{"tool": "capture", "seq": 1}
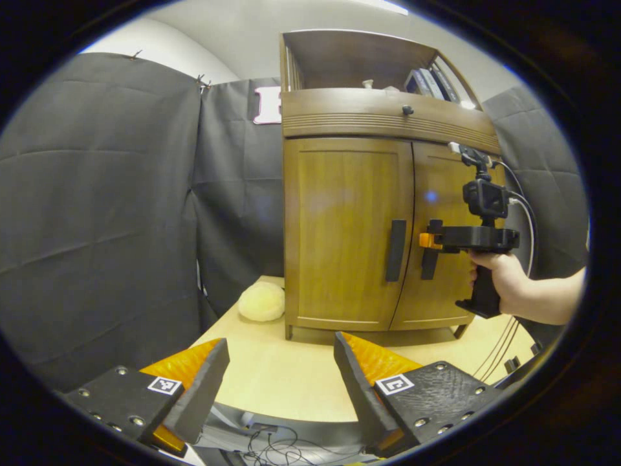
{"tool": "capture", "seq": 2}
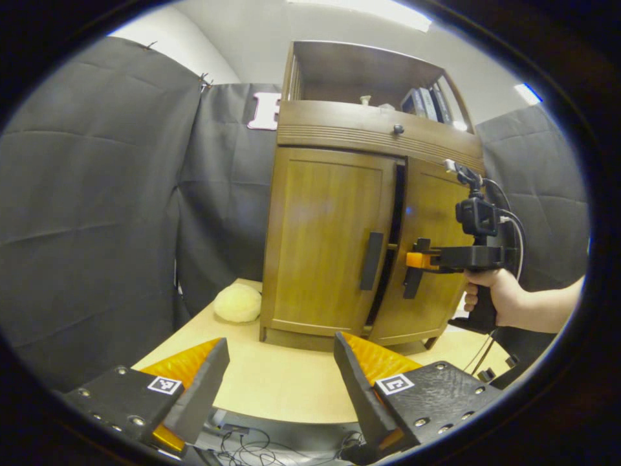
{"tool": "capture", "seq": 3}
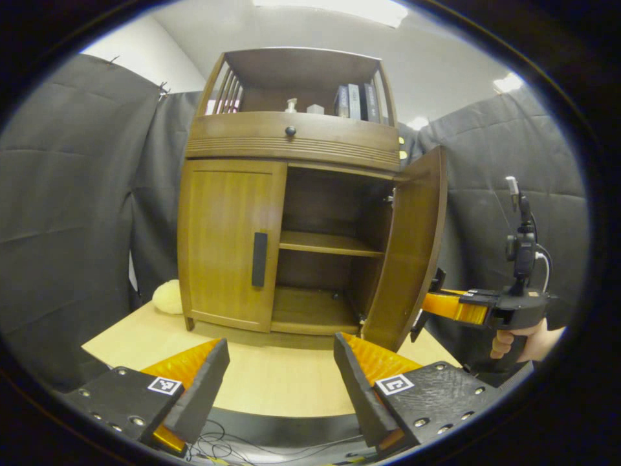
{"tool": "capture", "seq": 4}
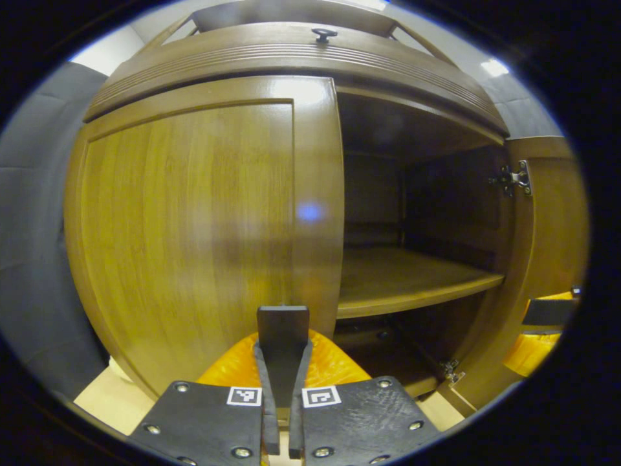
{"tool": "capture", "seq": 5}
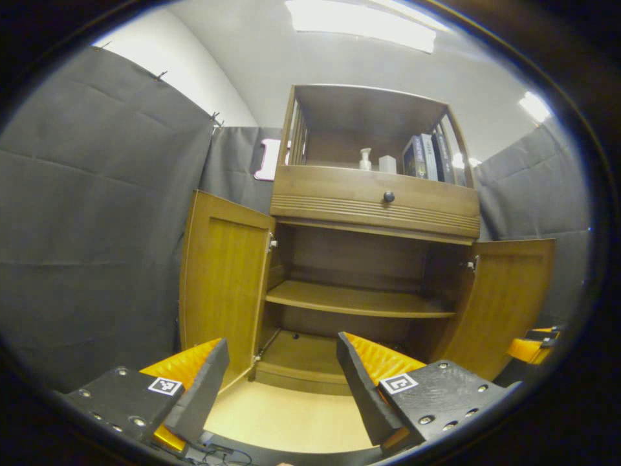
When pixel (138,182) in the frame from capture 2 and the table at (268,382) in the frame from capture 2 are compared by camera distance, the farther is pixel (138,182) in the frame from capture 2.
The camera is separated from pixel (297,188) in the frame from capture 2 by 15.4 inches.
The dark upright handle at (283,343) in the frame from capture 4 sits 4.1 inches from the camera.
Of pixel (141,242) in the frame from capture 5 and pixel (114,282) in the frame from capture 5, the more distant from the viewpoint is pixel (141,242) in the frame from capture 5.
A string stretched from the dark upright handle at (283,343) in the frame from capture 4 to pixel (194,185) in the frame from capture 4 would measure 4.9 inches.
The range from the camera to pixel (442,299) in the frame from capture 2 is 16.1 inches.
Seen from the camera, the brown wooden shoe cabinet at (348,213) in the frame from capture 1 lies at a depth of 14.9 inches.
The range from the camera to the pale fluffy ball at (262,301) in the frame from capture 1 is 21.3 inches.
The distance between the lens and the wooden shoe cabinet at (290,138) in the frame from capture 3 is 14.4 inches.
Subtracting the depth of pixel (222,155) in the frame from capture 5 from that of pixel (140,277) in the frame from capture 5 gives -7.7 inches.
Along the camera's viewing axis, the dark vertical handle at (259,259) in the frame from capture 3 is 15.7 inches out.
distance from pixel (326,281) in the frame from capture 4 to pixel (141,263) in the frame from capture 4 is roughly 5.4 inches
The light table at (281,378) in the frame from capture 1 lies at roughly 13.5 inches from the camera.
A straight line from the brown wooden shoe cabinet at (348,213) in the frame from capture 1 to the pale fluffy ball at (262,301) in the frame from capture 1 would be 14.5 inches long.
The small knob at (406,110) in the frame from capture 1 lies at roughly 12.0 inches from the camera.
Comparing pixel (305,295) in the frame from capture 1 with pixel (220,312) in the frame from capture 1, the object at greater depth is pixel (220,312) in the frame from capture 1.
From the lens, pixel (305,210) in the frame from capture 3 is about 27.5 inches away.
